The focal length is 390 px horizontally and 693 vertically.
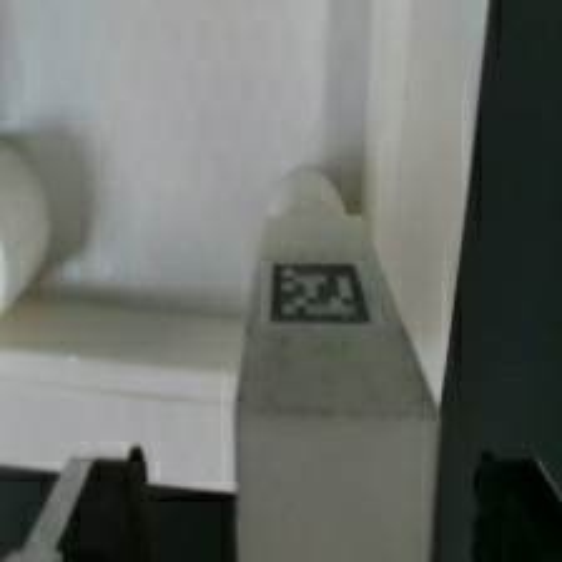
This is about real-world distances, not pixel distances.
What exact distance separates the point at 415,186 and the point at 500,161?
0.047m

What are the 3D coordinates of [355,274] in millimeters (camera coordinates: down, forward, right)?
(0, 93, 16)

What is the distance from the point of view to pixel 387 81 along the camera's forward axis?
0.369 feet

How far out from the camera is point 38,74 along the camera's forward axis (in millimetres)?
139

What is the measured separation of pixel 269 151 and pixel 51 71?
0.255 feet

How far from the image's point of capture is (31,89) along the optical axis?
0.140 m

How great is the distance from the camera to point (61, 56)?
0.452 feet

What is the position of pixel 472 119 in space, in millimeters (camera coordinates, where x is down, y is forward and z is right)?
(-25, 114, 54)

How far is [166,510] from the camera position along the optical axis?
0.584 feet

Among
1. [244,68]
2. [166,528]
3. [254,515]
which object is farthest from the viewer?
[166,528]

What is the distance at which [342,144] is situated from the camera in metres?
0.142

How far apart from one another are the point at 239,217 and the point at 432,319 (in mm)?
71

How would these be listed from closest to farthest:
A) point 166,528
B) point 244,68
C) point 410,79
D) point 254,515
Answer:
1. point 254,515
2. point 410,79
3. point 244,68
4. point 166,528

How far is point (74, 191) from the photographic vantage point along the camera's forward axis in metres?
0.147

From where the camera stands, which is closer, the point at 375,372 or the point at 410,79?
the point at 375,372

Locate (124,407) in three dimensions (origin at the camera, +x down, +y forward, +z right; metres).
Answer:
(0.025, 0.137, -0.055)

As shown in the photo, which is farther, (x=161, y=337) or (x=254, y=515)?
(x=161, y=337)

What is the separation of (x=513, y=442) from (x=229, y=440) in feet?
0.390

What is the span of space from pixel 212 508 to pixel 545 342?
14.4cm

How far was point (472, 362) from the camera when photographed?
0.523ft

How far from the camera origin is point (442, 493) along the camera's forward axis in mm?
172

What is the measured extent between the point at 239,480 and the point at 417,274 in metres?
0.081

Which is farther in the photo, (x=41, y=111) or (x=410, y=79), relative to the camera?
(x=41, y=111)
